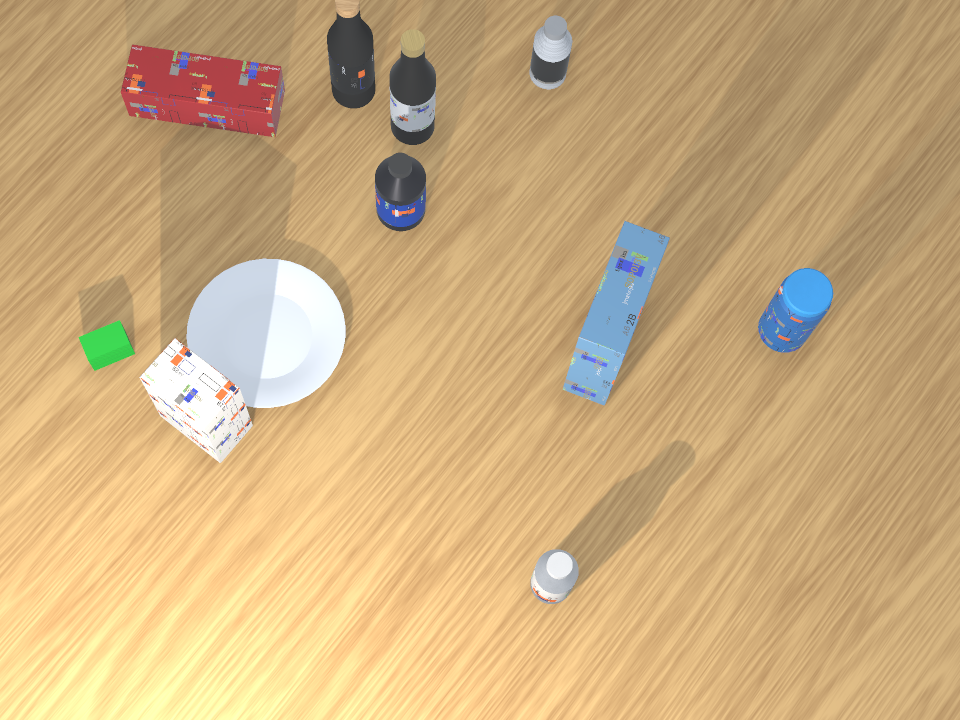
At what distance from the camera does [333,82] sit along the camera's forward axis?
2.12 meters

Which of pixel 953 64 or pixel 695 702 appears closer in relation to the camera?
pixel 695 702

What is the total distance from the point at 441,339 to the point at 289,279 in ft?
0.70

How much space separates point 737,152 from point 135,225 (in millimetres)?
821

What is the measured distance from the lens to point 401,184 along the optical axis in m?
2.00

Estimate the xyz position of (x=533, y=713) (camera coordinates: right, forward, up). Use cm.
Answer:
(6.5, 191.7, -43.0)

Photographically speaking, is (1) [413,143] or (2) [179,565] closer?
(2) [179,565]

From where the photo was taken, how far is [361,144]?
2.15 m

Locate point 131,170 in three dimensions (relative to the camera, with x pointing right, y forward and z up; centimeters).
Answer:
(-46.8, 211.9, 25.5)

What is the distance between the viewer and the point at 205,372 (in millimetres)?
1861

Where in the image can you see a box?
[615, 312]

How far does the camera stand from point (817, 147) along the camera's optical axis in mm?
2172

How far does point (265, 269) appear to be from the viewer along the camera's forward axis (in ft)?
6.78

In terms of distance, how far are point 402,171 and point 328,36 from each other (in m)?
0.21

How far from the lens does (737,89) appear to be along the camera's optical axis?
7.202 ft

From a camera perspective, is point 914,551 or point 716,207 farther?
point 716,207

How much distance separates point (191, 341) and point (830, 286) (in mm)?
811

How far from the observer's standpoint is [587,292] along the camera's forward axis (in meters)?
2.09
